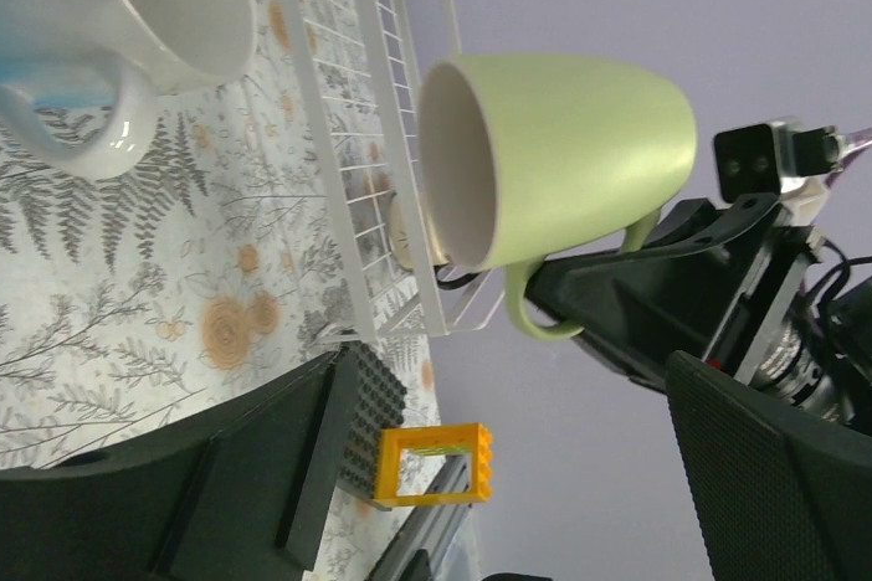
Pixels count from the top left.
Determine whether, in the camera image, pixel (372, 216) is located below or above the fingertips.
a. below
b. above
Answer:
b
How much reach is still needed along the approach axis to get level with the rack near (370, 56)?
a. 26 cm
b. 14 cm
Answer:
a
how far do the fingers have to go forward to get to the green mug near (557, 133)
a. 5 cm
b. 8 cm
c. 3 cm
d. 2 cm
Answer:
b
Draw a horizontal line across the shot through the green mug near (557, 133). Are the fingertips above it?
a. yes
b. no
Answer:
b
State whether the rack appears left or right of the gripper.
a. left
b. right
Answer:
a
